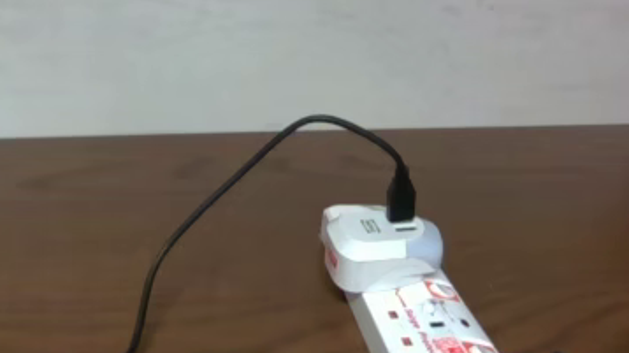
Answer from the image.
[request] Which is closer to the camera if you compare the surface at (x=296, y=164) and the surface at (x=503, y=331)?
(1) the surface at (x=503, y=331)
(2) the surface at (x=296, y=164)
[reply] 1
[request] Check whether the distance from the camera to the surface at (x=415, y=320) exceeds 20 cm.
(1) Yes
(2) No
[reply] 1
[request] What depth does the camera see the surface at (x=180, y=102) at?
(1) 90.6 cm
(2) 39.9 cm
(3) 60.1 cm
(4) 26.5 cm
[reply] 3
